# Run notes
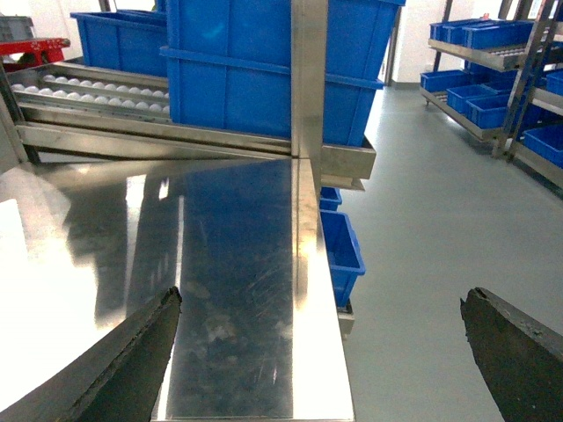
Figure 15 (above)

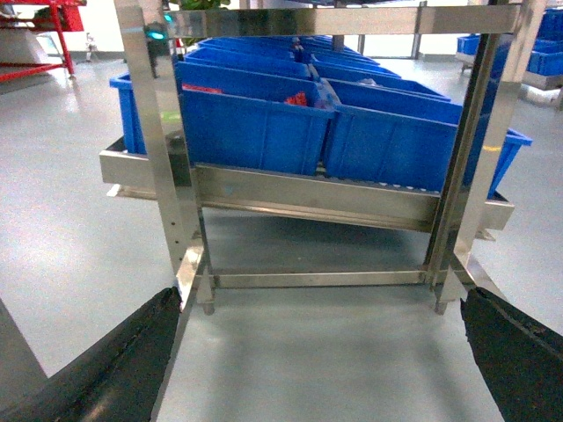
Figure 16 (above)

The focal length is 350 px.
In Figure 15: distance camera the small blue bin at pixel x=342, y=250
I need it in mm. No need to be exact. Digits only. 1274
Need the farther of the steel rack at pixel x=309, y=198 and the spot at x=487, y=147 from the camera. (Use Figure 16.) steel rack at pixel x=309, y=198
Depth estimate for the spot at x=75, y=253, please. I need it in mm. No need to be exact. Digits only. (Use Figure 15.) 465
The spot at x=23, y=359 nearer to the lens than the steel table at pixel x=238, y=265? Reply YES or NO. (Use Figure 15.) YES
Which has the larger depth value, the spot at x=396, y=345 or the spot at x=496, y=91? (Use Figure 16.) spot at x=396, y=345
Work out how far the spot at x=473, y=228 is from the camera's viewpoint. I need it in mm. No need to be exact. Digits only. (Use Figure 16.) 734
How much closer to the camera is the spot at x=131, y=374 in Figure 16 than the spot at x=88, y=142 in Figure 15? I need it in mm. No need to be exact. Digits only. 670
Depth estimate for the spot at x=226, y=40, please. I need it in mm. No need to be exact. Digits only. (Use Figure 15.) 727
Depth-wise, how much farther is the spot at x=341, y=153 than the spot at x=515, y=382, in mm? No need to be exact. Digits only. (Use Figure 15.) 731
